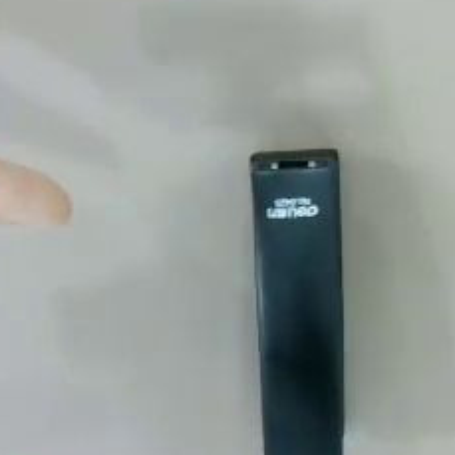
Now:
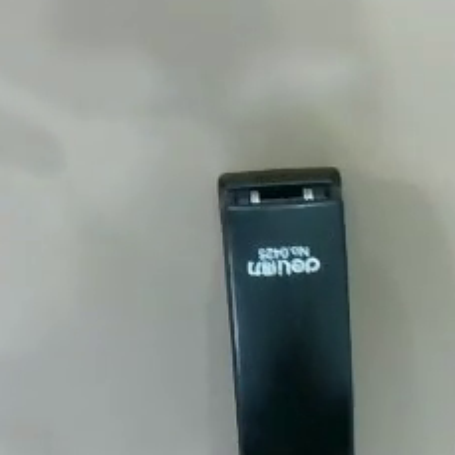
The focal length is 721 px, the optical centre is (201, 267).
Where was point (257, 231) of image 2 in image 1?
[274, 187]
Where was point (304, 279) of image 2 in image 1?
[307, 221]
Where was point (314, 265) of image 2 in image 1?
[314, 211]
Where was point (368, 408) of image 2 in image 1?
[365, 339]
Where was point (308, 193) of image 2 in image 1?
[312, 163]
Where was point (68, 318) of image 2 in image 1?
[136, 263]
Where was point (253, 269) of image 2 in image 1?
[270, 213]
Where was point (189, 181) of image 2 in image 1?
[229, 160]
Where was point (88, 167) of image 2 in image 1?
[155, 148]
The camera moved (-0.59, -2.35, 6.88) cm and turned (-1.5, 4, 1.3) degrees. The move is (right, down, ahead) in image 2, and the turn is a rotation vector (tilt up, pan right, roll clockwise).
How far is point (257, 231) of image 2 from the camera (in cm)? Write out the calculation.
In image 1: (274, 187)
Lens distortion: small
With the camera's turn undone = (274, 187) rotated by (1.5, -4, -1.3) degrees = (222, 167)
Shift in y = 167 − 231 = -64 px
Pixels from centre = 167 − 267 = -100 px
Depth = (focal length × move down − pixels from centre × move ahead) / shift = (721 × (-2.35) − (-100) × 6.88) / (-64) = (-1694.35 − (-688)) / (-64) = -1006.35 / (-64) = 15.7 cm
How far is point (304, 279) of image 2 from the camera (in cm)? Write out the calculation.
In image 1: (307, 221)
Lens distortion: small
With the camera's turn undone = (307, 221) rotated by (1.5, -4, -1.3) degrees = (255, 201)
Shift in y = 201 − 279 = -78 px
Pixels from centre = 201 − 267 = -66 px
Depth = (focal length × move down − pixels from centre × move ahead) / shift = (721 × (-2.35) − (-66) × 6.88) / (-78) = (-1694.35 − (-454.08)) / (-78) = -1240.27 / (-78) = 15.9 cm
